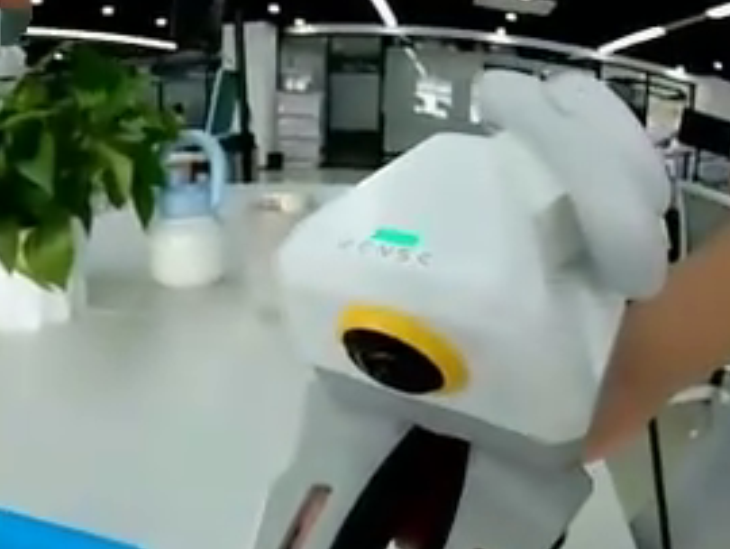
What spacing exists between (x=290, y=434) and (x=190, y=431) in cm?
7.9

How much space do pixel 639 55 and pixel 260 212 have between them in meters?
6.34

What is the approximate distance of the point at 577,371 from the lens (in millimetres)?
107

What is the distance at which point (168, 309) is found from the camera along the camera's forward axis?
2.191 ft

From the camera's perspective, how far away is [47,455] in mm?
370

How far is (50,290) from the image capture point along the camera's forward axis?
56.6 cm

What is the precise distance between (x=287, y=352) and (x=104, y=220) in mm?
858

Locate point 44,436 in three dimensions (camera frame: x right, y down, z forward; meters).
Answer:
(-0.258, 0.121, 0.396)

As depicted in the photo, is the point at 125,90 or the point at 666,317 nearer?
the point at 666,317

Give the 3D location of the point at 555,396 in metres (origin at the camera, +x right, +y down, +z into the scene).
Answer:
(0.038, 0.022, 0.106)

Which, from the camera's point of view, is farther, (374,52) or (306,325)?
(374,52)

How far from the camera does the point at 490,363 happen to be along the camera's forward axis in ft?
0.34

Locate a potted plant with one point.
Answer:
[22,174]

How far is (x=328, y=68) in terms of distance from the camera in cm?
605.6

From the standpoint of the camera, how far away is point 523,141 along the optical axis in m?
0.12

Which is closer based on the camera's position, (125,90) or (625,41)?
(125,90)

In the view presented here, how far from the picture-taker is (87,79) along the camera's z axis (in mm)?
583

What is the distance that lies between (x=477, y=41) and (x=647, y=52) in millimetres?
1878
